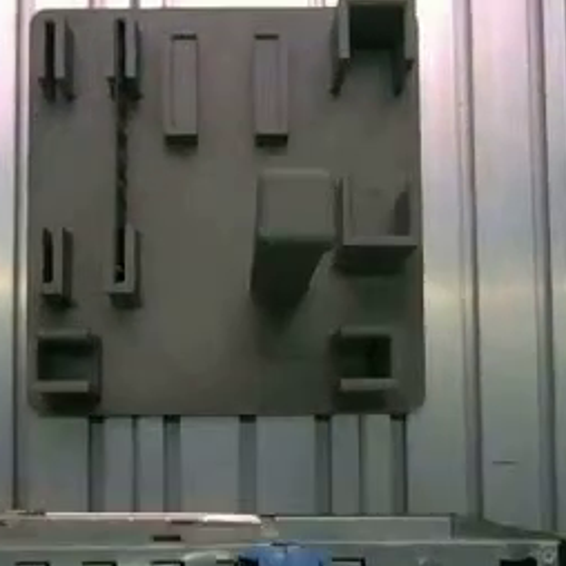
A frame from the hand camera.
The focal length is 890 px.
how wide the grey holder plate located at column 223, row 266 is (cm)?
roughly 20.3 centimetres
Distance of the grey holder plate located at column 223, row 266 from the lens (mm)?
roughly 465 millimetres
